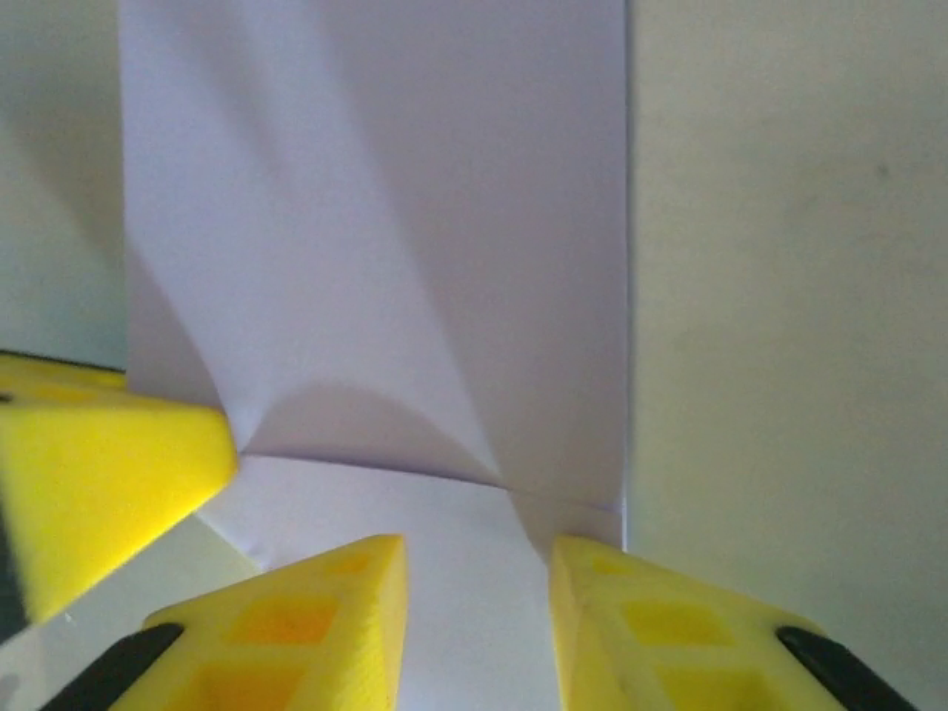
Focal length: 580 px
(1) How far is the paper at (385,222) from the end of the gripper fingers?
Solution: My estimate: 6 cm.
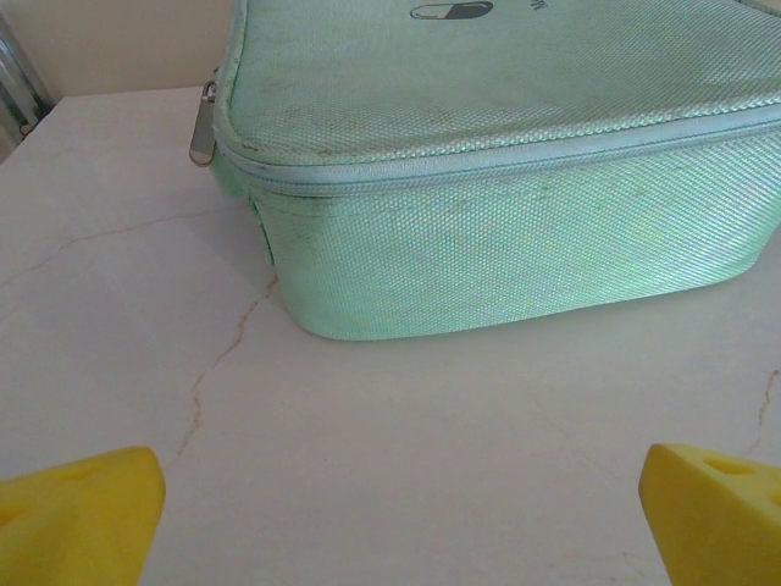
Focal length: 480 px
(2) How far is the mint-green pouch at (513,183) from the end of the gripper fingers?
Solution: My estimate: 10 cm.
